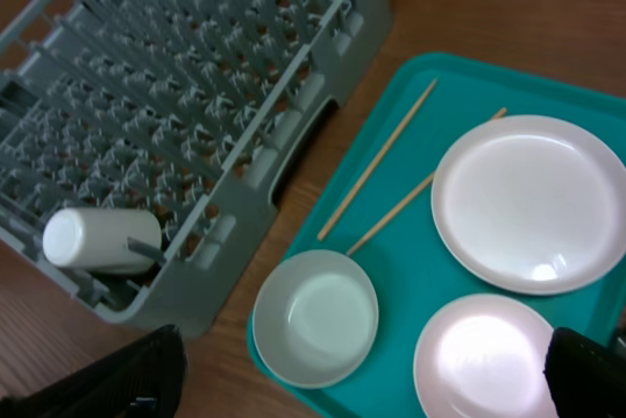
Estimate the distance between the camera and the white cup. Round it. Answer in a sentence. The white cup is at a depth of 37 cm.
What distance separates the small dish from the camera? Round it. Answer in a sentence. From where the picture was taken, the small dish is about 33 cm away.
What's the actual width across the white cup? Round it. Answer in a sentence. Side to side, the width of the white cup is about 6 cm.
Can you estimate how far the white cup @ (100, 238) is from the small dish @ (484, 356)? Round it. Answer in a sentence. The direct distance between the small dish and the white cup works out to 38 cm.
